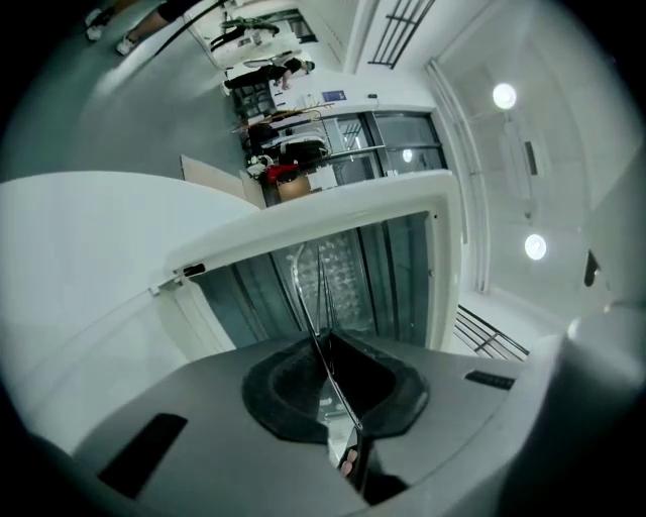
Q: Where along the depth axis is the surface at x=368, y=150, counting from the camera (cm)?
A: 266.2 centimeters
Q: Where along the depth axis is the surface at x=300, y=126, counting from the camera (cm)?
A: 248.2 centimeters
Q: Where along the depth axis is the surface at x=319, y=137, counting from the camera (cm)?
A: 216.2 centimeters
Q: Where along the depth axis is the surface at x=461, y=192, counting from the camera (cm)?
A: 272.5 centimeters
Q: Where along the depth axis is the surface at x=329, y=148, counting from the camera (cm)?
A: 242.7 centimeters
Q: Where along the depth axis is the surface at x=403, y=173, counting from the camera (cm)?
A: 286.5 centimeters
